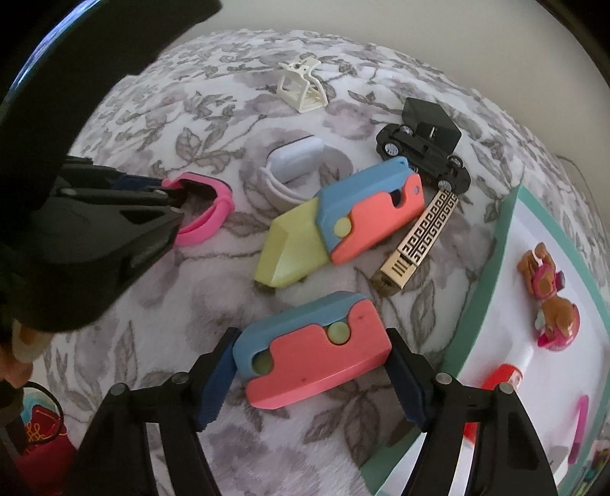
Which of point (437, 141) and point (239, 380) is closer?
point (239, 380)

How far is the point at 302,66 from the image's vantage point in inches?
6.01

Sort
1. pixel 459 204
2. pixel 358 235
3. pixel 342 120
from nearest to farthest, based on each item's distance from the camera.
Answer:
1. pixel 358 235
2. pixel 459 204
3. pixel 342 120

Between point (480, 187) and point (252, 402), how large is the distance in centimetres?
23.0

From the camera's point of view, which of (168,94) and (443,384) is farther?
(168,94)

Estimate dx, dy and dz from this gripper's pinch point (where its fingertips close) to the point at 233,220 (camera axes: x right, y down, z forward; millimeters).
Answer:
(-50, -68, 16)

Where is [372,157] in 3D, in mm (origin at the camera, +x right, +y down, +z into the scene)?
(50, -88, 165)

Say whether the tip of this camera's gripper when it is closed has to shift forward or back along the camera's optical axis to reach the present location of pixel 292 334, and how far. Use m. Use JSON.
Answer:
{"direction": "back", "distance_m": 0.027}

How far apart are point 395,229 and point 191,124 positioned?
0.22 meters

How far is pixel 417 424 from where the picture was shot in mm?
63

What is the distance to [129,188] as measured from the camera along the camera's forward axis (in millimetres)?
107

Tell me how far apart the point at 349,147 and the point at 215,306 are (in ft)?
0.50

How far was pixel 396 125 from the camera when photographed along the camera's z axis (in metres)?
0.15

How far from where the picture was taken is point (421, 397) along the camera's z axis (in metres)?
0.07

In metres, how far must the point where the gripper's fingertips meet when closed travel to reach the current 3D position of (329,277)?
0.03

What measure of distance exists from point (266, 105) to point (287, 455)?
0.937 ft

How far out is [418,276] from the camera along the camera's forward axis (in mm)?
132

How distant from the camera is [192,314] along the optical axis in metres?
0.12

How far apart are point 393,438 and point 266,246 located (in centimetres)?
12.4

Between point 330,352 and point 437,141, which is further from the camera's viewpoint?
point 437,141

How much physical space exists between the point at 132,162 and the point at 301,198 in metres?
0.20

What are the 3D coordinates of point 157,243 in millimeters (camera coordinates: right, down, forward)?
(-55, -9, 72)

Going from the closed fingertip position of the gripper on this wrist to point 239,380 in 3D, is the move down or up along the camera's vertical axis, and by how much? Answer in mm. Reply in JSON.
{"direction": "down", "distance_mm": 24}

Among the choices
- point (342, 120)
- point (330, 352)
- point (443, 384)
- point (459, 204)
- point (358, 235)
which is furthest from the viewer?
point (342, 120)

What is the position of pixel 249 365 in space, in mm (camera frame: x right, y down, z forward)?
(-27, 44, 98)

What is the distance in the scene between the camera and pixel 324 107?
0.622ft

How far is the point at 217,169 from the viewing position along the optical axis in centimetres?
16.2
